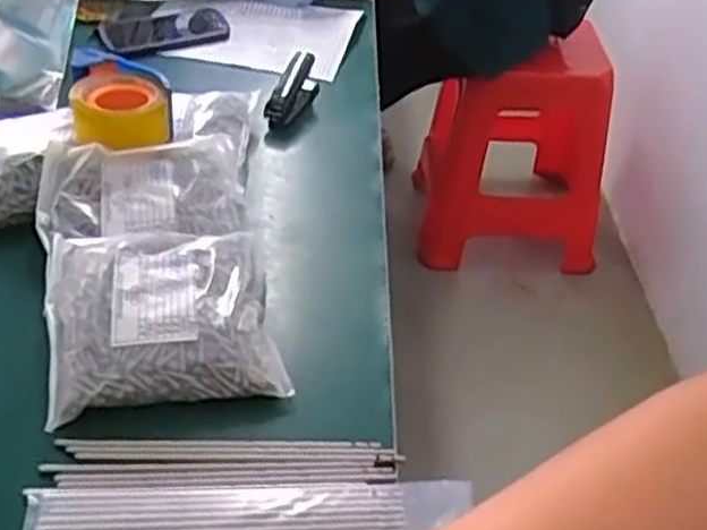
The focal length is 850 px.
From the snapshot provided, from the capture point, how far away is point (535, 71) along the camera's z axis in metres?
1.593

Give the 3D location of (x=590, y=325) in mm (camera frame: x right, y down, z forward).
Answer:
(517, 132, 1865)

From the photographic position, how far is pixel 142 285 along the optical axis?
71.1 centimetres

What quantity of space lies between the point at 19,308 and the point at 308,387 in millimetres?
261

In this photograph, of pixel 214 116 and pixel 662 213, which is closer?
pixel 214 116

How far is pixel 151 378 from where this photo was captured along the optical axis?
668 millimetres

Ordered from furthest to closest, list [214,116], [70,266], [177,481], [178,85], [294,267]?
[178,85] → [214,116] → [294,267] → [70,266] → [177,481]

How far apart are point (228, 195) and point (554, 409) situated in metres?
1.226

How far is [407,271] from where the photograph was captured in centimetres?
178.9

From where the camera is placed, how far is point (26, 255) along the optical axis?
2.547ft

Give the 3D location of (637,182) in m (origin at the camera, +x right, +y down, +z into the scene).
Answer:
(0.602, -0.175, 1.811)

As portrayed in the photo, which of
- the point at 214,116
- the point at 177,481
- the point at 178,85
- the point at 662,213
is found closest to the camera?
the point at 177,481

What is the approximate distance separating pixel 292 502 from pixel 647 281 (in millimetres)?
1414

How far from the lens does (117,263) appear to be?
731mm

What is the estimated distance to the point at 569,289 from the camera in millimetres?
1859

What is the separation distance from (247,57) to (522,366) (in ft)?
3.403

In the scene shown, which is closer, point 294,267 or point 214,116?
point 294,267

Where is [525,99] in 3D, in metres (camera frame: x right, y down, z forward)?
(0.338, -0.327, 1.670)

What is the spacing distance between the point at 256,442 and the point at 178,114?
0.410m

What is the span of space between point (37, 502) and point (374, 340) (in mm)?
302

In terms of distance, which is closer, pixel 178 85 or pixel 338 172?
pixel 338 172

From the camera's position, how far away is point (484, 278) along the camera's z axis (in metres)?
1.823

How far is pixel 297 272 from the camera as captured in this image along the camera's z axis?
81.4cm
